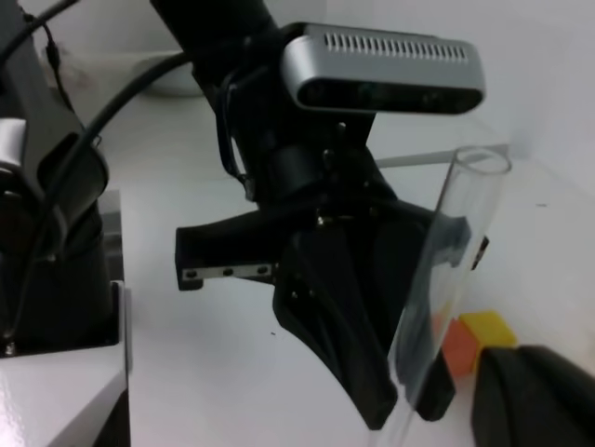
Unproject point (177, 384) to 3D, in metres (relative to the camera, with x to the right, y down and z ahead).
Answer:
(-0.088, 0.114, 0.451)

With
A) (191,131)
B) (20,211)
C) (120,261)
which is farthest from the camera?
(191,131)

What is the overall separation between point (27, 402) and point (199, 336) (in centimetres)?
14.4

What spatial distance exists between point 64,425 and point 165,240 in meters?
0.260

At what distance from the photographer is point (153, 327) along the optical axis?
50.4 cm

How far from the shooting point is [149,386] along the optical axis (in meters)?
0.447

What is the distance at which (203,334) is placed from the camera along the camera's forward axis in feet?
1.638

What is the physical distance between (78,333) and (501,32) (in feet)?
2.585

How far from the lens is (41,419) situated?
1.304 feet

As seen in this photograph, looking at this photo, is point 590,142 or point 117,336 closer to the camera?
point 117,336

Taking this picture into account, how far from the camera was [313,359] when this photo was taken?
1.572ft

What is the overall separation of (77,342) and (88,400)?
0.190 feet

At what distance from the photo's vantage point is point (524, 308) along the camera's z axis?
55.7 centimetres

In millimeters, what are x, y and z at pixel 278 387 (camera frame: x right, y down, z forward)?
(-7, 118, 452)

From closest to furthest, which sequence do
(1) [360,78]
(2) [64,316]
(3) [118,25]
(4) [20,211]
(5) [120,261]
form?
(1) [360,78] → (4) [20,211] → (2) [64,316] → (5) [120,261] → (3) [118,25]

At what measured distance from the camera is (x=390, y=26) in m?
1.242

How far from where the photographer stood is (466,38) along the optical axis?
99.3cm

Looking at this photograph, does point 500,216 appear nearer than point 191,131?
Yes

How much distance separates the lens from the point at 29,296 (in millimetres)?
419

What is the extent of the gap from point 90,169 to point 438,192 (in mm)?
481

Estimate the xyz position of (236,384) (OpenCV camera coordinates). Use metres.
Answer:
(-0.041, 0.115, 0.454)

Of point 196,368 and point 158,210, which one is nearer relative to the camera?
point 196,368

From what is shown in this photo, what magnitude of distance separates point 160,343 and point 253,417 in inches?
4.47
